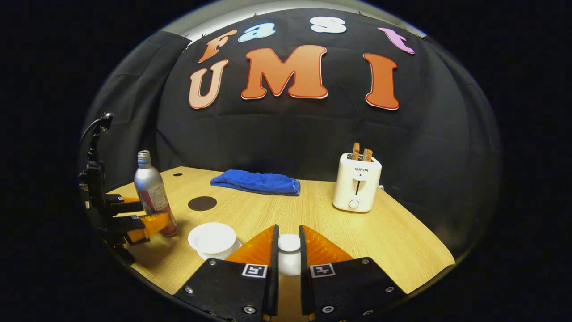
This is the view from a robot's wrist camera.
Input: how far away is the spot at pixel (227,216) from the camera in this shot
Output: 33.0 centimeters.
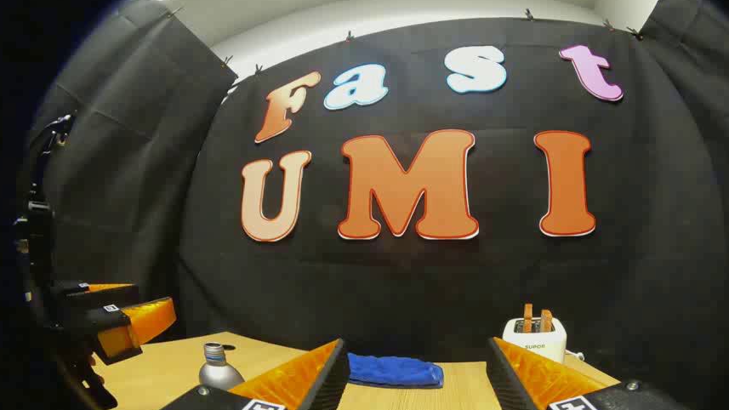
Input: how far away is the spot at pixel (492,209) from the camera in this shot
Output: 57.3 centimeters.
